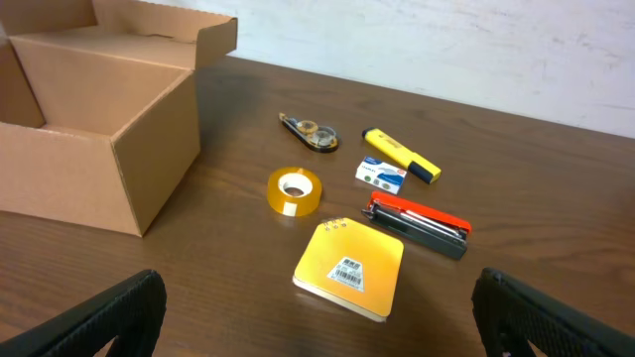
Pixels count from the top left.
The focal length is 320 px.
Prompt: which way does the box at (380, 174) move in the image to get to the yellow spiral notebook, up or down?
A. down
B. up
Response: A

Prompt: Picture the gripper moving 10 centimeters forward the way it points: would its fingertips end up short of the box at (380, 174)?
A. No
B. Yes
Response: B

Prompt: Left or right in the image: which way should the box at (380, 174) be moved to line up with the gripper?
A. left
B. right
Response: A

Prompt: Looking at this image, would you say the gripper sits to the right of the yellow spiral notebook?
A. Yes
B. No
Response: B

